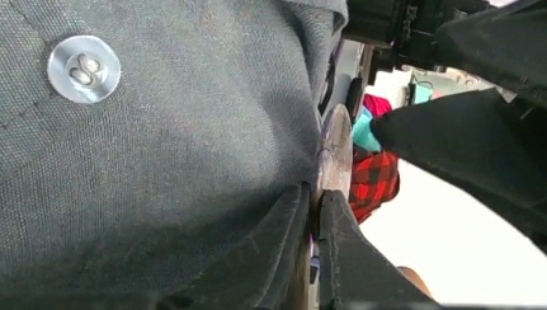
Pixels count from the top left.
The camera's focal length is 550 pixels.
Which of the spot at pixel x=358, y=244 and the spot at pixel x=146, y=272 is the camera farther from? The spot at pixel x=146, y=272 is the more distant one.
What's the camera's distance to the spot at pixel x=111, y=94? The spot at pixel x=111, y=94 sits about 4.9 inches away.
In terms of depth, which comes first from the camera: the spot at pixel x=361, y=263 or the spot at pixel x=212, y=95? The spot at pixel x=361, y=263 sits closer.
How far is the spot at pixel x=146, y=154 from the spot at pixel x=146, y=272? The distance is about 1.2 inches.
